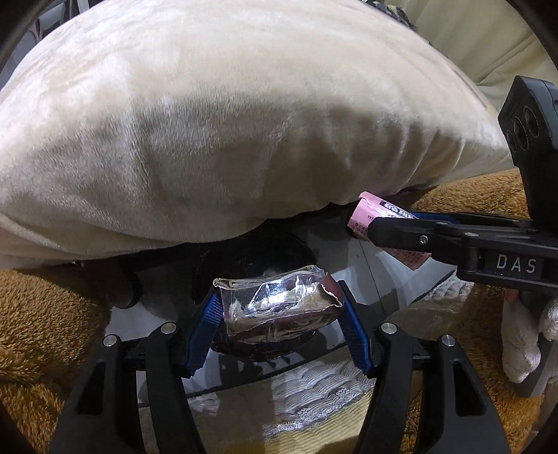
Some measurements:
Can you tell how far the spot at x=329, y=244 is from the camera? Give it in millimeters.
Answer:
568 mm
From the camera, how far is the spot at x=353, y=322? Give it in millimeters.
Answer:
81 mm
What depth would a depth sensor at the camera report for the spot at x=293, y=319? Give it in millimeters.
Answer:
88 mm
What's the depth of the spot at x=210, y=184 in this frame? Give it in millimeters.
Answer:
124 mm
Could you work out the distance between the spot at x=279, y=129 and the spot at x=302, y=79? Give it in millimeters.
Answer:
33 mm
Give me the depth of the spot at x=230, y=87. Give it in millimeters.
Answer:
83 mm
